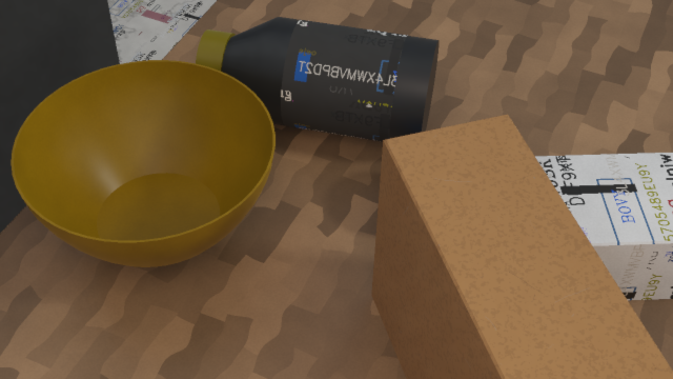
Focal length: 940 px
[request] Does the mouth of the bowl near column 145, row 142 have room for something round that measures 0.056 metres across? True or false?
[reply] true
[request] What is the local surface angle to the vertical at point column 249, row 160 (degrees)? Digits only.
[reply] 31
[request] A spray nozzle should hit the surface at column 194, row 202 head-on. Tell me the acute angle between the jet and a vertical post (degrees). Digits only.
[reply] 0
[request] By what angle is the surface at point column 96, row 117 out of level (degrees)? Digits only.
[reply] 63
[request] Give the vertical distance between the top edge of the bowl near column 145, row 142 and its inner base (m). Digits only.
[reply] 0.047
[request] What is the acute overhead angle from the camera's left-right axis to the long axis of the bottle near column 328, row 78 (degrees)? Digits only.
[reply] 12
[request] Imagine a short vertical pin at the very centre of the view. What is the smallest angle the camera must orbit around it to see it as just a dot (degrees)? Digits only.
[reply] 43
